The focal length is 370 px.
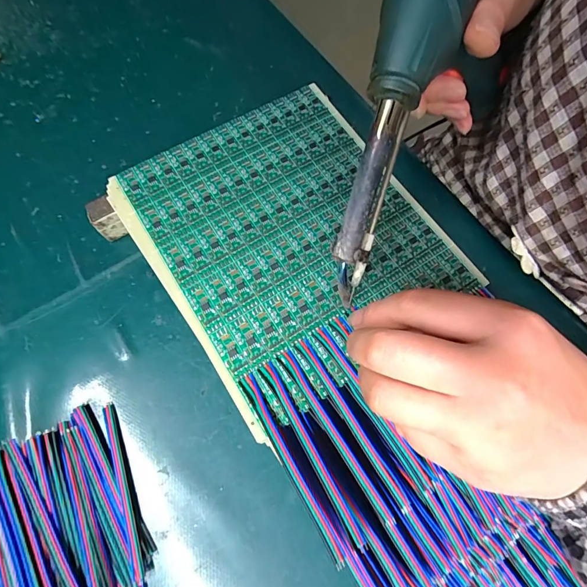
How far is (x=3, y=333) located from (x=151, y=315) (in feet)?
0.316

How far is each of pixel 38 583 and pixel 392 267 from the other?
0.251 m

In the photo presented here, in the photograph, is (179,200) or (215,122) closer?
(179,200)

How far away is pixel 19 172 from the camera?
30.0 cm

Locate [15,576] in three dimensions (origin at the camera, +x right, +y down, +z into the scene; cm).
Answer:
(-13.9, 14.1, 19.2)

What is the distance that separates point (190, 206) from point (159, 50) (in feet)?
0.697

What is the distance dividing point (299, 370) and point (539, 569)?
160 millimetres

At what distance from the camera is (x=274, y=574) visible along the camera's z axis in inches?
8.10

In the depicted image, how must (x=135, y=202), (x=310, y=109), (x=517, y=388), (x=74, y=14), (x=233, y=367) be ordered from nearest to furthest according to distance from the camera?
(x=517, y=388)
(x=233, y=367)
(x=135, y=202)
(x=310, y=109)
(x=74, y=14)

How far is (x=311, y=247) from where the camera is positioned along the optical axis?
232 mm

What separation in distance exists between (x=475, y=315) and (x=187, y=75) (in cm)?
33.5

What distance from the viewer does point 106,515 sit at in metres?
0.213

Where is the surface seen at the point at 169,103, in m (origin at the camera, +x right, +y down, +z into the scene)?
(-0.111, -0.171, 0.330)

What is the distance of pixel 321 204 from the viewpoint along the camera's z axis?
24.4cm

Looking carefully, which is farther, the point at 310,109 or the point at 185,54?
the point at 185,54

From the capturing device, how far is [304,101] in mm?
272

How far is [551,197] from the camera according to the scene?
215mm

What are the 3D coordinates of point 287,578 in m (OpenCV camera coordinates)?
(-0.003, 0.155, 0.205)

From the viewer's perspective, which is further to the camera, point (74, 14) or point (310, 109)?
point (74, 14)

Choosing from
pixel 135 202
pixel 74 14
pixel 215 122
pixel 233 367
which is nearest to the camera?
pixel 233 367

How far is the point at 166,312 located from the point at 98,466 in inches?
3.91

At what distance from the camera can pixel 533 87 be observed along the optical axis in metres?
0.214

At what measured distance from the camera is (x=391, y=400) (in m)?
0.149
